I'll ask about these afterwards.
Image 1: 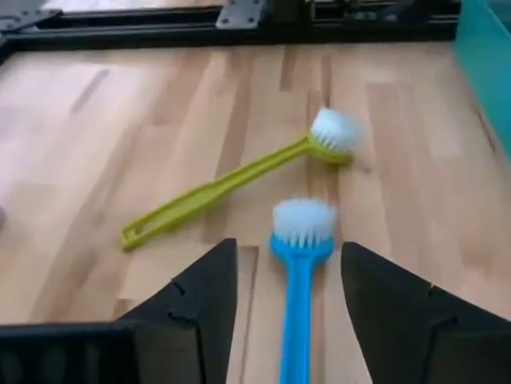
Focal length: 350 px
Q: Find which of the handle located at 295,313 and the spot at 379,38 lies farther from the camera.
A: The spot at 379,38.
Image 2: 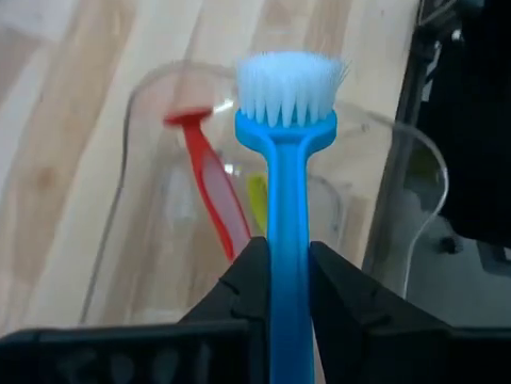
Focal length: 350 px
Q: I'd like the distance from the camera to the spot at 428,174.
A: 33 cm.
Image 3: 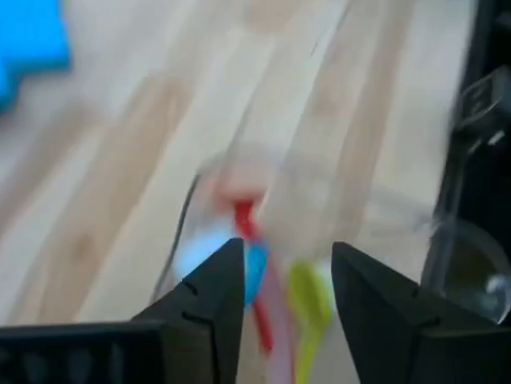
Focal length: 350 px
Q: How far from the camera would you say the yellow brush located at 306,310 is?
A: 27 cm.
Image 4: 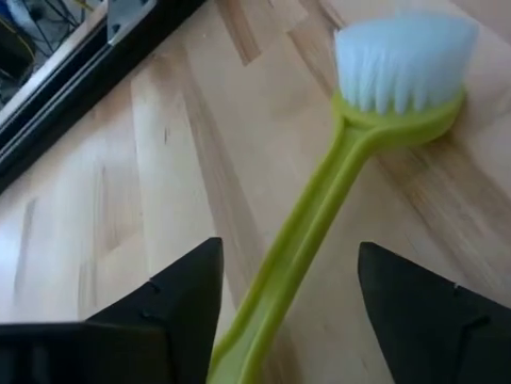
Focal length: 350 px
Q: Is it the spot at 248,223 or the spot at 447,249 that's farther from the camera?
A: The spot at 248,223.
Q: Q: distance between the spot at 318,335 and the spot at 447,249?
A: 5 cm.
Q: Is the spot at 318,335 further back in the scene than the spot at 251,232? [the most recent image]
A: Nope.
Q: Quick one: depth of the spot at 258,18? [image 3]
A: 33 cm.
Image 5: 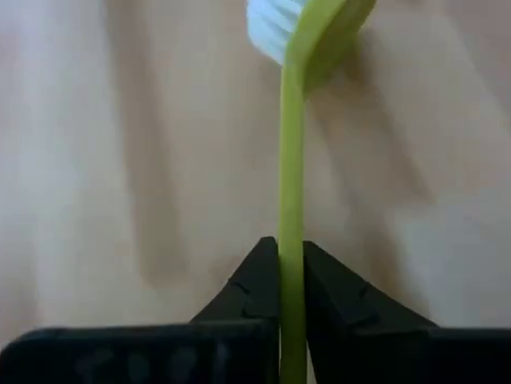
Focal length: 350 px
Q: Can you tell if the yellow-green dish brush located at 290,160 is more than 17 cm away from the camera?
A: Nope.
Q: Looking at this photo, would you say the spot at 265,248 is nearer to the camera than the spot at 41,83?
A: Yep.
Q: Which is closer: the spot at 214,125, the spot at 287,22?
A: The spot at 287,22.
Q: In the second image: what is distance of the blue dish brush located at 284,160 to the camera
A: 12 cm.
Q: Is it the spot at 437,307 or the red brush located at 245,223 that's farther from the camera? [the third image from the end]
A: The red brush located at 245,223.
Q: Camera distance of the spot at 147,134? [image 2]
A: 27 cm.
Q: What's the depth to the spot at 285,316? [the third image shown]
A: 26 cm.
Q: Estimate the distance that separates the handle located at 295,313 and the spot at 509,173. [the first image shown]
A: 21 cm.
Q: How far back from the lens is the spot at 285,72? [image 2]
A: 13 cm.
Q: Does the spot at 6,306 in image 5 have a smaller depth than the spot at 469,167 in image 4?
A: Nope.
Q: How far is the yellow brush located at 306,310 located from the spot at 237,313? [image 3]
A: 20 cm.
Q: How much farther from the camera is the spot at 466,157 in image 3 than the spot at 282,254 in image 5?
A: 25 cm.
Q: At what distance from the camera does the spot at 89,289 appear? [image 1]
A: 23 cm.
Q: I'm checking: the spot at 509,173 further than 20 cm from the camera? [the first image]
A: Yep.
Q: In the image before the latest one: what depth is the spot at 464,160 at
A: 11 cm.
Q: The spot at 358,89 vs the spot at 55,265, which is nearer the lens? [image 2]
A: The spot at 55,265.
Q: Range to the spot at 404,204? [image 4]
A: 11 cm.
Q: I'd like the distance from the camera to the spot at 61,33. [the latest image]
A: 16 cm.
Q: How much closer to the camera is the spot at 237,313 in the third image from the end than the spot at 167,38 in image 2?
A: 19 cm.
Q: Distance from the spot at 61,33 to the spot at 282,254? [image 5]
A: 15 cm.
